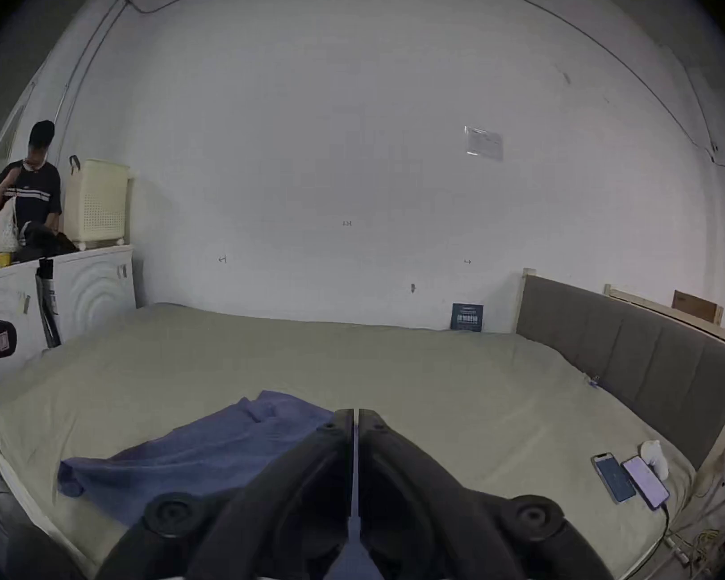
Operator: distance the surface at (160, 427) and the surface at (521, 411)
Tell me briefly.
Robot: About 829 mm apart.
Operator: Distance from camera: which is greater, the surface at (160, 427) or the surface at (247, 136)? Tell me briefly.
Robot: The surface at (247, 136), I'd say.
Operator: Is the surface at (390, 122) less than 2000 mm out from the lens? Yes or no?
Robot: yes
Operator: Seen from the camera, which is farther off, the surface at (335, 173) or the surface at (521, 411)? Tell me briefly.
Robot: The surface at (335, 173), by depth.
